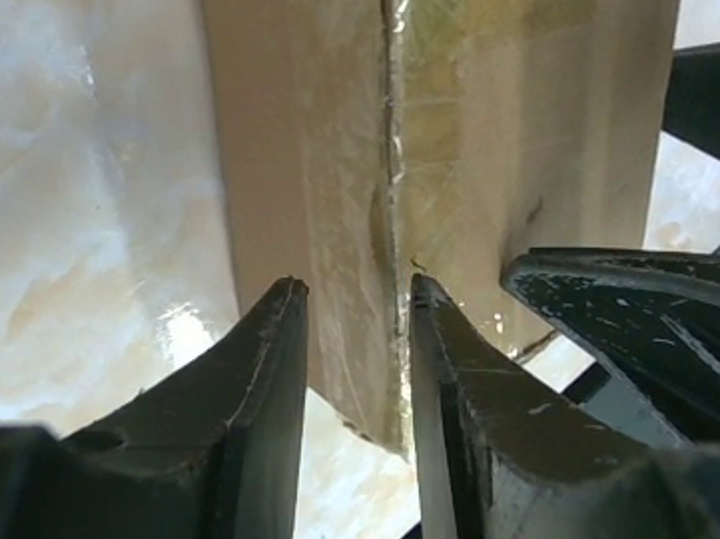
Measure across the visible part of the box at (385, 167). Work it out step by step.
Real size ~ 11.4 cm
Opposite edges: (226, 187), (658, 135)
Size in pixels = sqrt((658 - 226)**2 + (187 - 135)**2) = 435 px
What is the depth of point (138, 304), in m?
0.188
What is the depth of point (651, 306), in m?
0.157
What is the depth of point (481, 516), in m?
0.063
